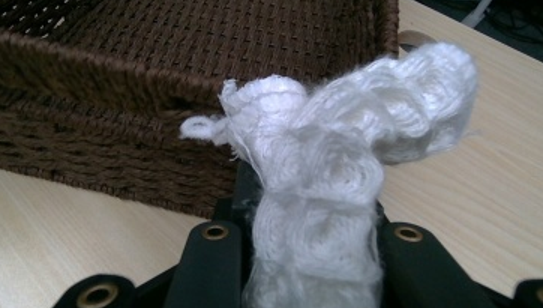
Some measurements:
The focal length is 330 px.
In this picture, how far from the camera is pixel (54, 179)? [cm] approximately 20.7 centimetres
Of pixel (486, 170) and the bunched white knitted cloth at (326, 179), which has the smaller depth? the bunched white knitted cloth at (326, 179)
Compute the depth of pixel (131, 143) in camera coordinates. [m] approximately 0.162 metres
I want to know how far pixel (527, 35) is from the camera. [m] approximately 1.753 metres
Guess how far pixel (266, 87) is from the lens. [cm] approximately 8.6 centimetres
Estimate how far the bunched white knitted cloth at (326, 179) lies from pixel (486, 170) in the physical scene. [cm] approximately 25.7 centimetres
